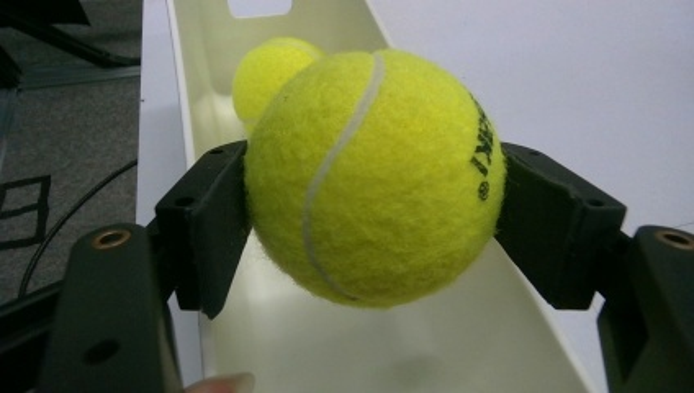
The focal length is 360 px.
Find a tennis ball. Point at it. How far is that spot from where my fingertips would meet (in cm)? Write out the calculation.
Where the fingertips would meet: pixel (362, 181), depth ≈ 10.8 cm
Tennis ball: pixel (377, 167), depth ≈ 7.6 cm
Forward = object depth - fingertip depth = 7.6 - 10.8 = -3.2 cm
Right of the fingertips ≈ 0.2 cm
Down from the fingertips ≈ -0.2 cm
Total distance = √(forward² + right² + down²) = √((-3.2)² + 0.2² + (-0.2)²) = 3.2 cm
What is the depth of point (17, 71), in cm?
114.1
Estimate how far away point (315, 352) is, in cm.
17.9
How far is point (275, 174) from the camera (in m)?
0.09
